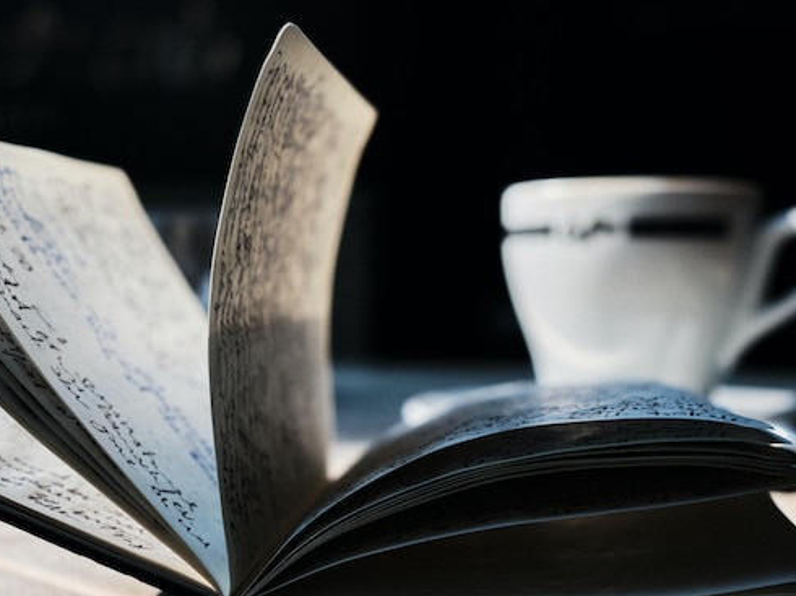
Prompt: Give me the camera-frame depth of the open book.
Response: 0.338 m

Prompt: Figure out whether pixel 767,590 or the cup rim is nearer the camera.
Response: pixel 767,590

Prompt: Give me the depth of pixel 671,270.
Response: 0.570 m

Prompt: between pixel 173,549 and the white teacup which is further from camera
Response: the white teacup

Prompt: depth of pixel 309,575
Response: 0.300 m

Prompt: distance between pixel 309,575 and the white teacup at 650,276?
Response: 0.313 m

